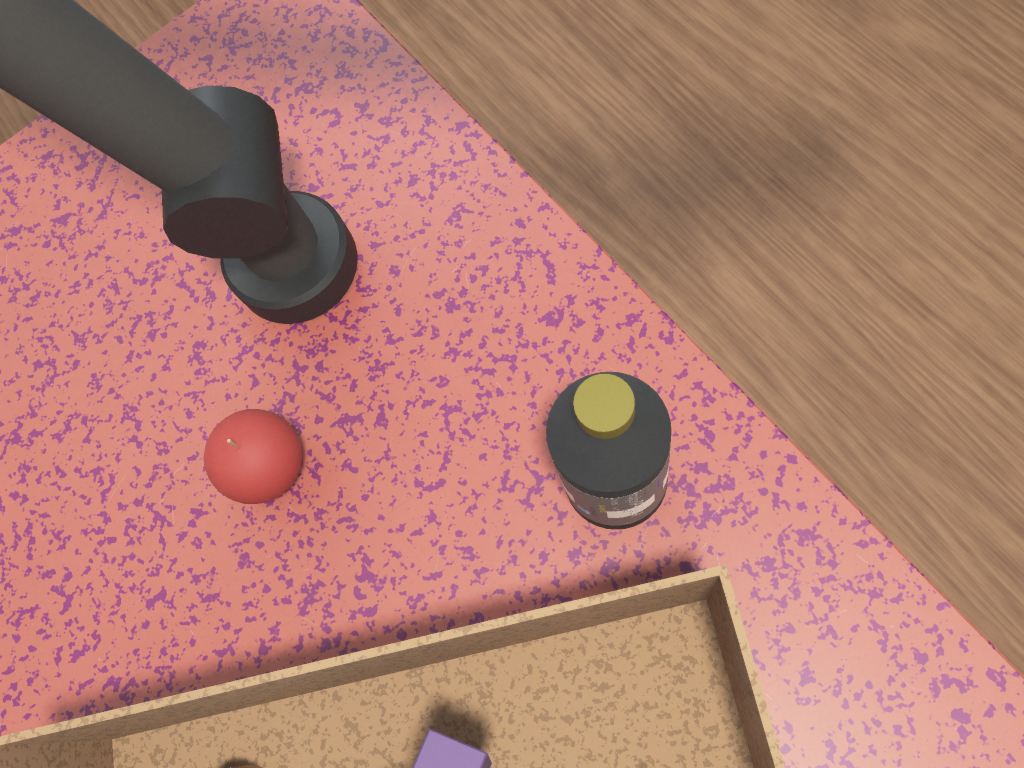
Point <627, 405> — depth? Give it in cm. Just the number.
45.9
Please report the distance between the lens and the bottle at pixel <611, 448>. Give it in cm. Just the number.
47.8
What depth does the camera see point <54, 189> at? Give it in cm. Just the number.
75.6
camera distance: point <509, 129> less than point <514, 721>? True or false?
false
